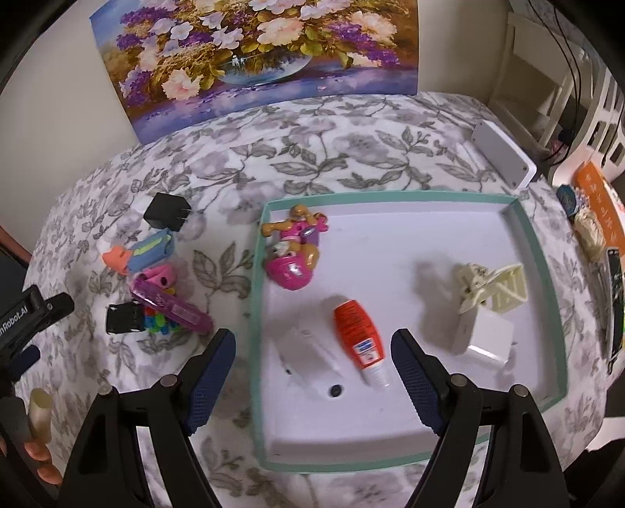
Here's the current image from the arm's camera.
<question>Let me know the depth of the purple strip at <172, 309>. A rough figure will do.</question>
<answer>0.19 m</answer>
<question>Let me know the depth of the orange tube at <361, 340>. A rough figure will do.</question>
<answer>0.17 m</answer>
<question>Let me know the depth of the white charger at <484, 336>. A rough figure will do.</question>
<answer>0.13 m</answer>
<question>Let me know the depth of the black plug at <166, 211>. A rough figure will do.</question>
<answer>0.24 m</answer>
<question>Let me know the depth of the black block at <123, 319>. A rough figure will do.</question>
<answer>0.19 m</answer>
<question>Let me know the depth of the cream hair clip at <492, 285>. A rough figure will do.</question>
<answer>0.13 m</answer>
